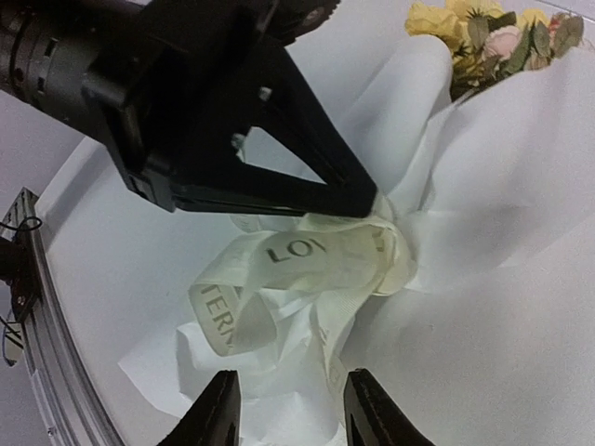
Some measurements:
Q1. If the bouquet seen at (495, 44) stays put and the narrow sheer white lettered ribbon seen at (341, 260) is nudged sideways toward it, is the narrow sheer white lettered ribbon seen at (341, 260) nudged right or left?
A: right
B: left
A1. A

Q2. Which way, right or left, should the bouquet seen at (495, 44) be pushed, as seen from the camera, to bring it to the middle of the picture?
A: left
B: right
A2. A

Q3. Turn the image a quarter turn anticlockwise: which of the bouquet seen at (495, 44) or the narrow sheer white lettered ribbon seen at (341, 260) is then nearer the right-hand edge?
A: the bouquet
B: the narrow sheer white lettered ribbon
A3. B

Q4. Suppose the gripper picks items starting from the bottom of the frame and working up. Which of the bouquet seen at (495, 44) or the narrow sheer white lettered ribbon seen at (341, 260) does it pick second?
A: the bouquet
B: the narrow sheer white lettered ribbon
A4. A

